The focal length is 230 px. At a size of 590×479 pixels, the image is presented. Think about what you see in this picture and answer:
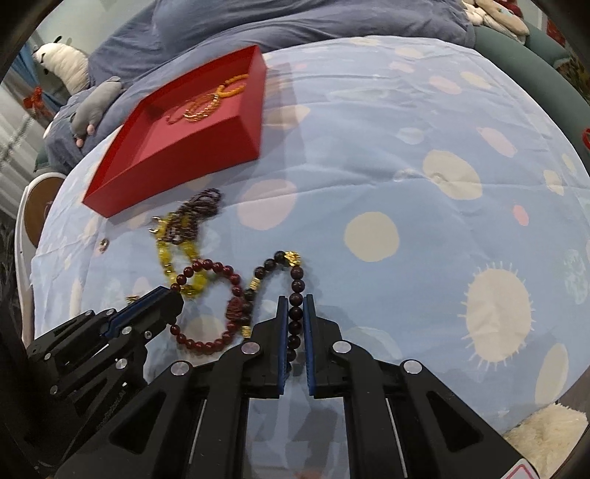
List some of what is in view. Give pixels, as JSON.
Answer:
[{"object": "red bracelet", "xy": [207, 344]}]

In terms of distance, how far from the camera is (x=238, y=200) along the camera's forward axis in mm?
178

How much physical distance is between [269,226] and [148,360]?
151 mm

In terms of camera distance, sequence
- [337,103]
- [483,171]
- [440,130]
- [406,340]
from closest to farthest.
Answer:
[406,340] → [483,171] → [440,130] → [337,103]

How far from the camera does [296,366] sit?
0.12 m

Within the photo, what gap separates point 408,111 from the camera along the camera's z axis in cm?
17.6

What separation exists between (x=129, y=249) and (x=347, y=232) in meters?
0.22

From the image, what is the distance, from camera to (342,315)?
0.13m

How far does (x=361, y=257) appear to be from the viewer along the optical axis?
0.14m

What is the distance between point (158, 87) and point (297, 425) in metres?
1.10

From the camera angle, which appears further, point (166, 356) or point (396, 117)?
point (396, 117)

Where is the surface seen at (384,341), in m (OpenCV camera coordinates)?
(0.049, 0.053, 0.114)

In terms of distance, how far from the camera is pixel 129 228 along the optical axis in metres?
0.21

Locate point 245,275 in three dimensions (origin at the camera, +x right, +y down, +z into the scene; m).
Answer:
(-0.034, 0.018, 0.151)

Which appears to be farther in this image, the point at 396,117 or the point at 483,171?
the point at 396,117

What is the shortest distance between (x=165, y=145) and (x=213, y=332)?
26.3 centimetres

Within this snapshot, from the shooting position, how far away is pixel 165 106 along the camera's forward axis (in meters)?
0.31

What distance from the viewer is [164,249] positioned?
0.580 feet
